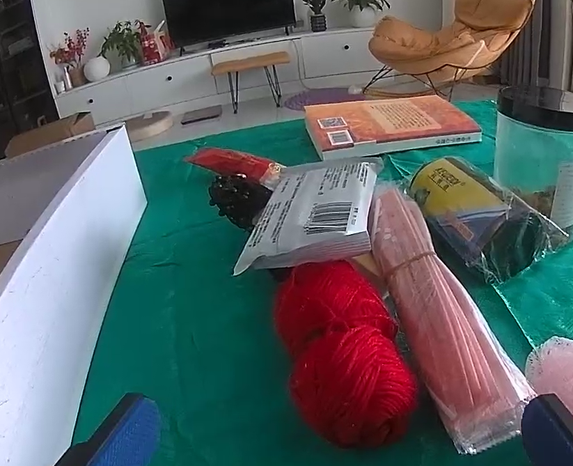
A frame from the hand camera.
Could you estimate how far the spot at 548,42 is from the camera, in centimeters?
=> 208.7 cm
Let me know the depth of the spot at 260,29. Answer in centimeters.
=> 265.1 cm
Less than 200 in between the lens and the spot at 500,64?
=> yes
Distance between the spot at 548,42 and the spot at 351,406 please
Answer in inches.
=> 108.9 in
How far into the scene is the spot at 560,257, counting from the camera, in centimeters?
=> 28.9 cm
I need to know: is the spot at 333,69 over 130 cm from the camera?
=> yes
